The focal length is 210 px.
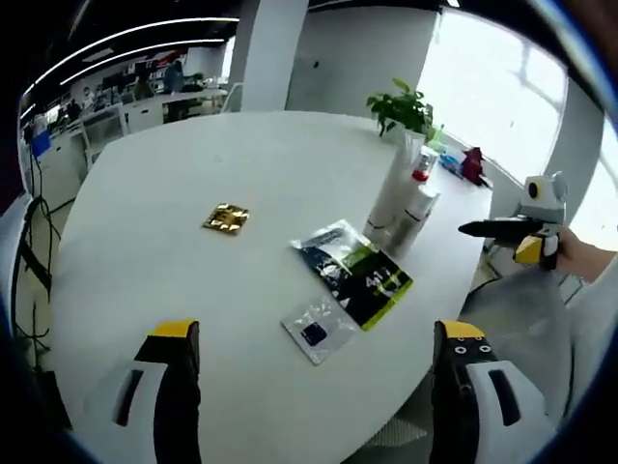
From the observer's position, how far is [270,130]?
712 mm

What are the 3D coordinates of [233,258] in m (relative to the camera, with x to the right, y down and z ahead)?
(-0.107, 0.035, 0.258)

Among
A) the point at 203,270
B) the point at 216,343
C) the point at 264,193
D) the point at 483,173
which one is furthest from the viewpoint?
the point at 483,173

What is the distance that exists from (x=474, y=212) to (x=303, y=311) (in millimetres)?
706

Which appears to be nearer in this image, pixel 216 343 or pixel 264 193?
pixel 216 343

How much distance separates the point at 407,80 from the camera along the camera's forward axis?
6.032 ft

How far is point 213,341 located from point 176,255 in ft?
0.445

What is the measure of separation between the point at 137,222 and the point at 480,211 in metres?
1.016

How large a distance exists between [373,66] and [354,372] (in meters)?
3.137

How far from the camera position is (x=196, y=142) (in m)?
0.535

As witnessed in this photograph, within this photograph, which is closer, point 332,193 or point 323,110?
point 332,193

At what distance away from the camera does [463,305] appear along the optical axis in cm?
27.0

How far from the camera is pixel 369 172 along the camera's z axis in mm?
557

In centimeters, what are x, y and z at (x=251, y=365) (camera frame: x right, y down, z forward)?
(-6.2, 13.3, 16.6)

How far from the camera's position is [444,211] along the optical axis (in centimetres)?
49.7

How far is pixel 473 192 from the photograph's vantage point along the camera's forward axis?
0.753 metres

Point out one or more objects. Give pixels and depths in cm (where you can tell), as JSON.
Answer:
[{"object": "round white table", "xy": [174, 251], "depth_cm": 24.1}, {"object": "gold foil square", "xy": [226, 217], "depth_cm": 31.0}, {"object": "small clear packet", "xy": [318, 331]}]

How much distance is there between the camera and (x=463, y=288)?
289 millimetres
